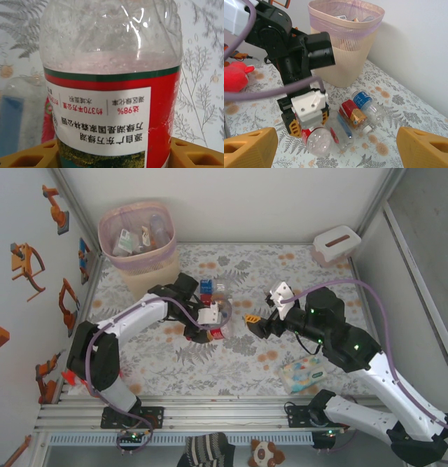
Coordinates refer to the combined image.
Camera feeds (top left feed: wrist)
Depth comparison of point (164, 161) and point (37, 49): the farther is point (37, 49).
The red-label bottle at pixel (113, 91) sits 4.7 centimeters from the camera.
The camera is separated from point (37, 142) by 19.7 centimeters.
The camera is separated from point (44, 91) by 21.0 centimeters.
The photo places point (101, 83) at a depth of 4.7 centimeters.
From the lens, point (198, 79) is about 21.1 centimeters away.
